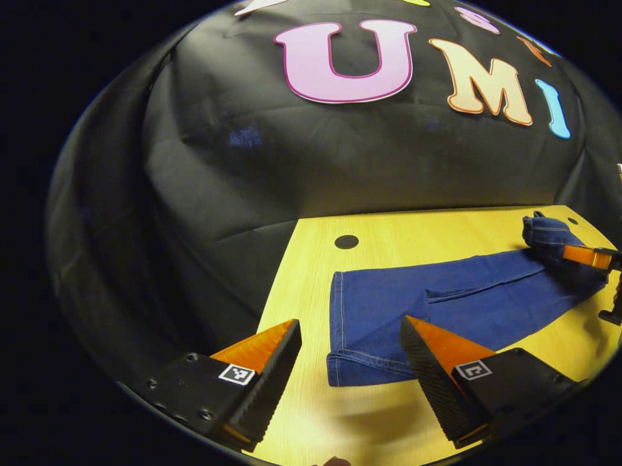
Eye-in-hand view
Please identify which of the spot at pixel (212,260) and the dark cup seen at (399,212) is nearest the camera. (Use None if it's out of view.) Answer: None
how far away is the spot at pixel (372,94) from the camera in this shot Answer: 33.5 cm
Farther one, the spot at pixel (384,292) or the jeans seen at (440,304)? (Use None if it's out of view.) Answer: The spot at pixel (384,292)
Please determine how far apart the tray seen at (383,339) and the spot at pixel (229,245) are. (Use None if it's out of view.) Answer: None
